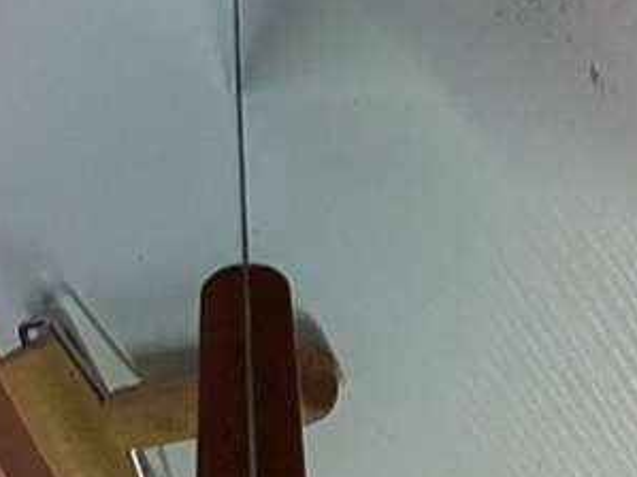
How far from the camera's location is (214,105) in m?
0.244

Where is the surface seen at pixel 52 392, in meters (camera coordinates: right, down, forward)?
(-0.124, 0.074, 0.325)

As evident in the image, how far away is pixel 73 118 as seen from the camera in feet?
0.946

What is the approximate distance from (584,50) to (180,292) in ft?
0.604

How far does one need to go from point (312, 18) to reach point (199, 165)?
74 mm

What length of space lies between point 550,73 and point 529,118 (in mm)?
14

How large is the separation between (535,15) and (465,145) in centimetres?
4.1

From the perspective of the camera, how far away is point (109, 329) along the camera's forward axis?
1.076ft

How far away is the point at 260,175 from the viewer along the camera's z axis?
0.798ft

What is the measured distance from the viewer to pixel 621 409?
0.200 m

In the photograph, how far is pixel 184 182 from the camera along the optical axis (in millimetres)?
265

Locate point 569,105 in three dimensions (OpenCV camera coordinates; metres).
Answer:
(0.064, -0.033, 0.178)

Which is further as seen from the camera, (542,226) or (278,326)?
(542,226)

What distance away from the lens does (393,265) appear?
22.7cm

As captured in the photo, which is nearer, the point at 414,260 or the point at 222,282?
the point at 222,282

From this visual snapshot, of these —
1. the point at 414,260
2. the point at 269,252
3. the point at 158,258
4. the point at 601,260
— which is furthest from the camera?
the point at 158,258

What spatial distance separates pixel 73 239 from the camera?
31.9 cm

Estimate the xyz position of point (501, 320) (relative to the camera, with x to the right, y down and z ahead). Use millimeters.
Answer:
(54, 24, 212)

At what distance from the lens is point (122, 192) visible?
287 millimetres

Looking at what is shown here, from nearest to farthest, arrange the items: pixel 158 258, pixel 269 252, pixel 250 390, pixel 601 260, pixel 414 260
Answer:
pixel 250 390, pixel 601 260, pixel 414 260, pixel 269 252, pixel 158 258

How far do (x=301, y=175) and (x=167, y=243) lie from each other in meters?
0.077

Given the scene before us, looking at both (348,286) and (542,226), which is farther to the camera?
(348,286)

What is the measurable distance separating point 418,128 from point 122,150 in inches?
5.04
